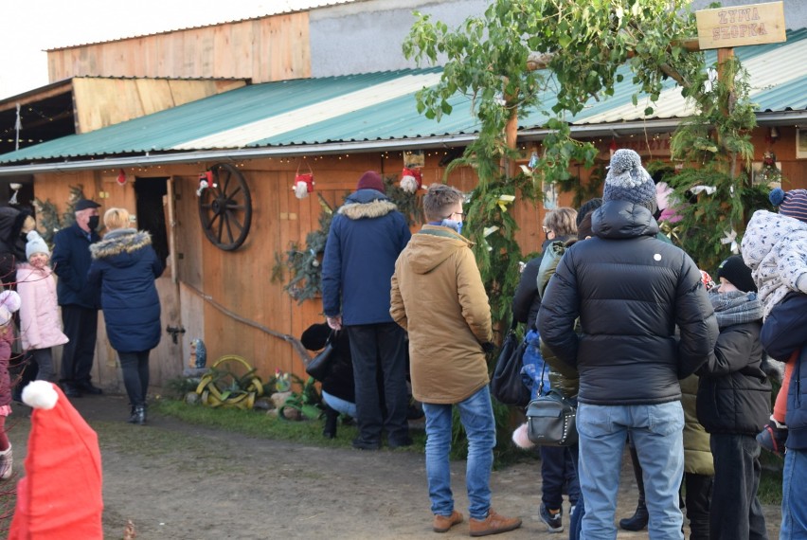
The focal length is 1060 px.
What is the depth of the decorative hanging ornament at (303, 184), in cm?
917.6
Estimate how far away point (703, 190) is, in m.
6.176
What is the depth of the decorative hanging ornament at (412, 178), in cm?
849.2
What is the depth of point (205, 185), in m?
10.391
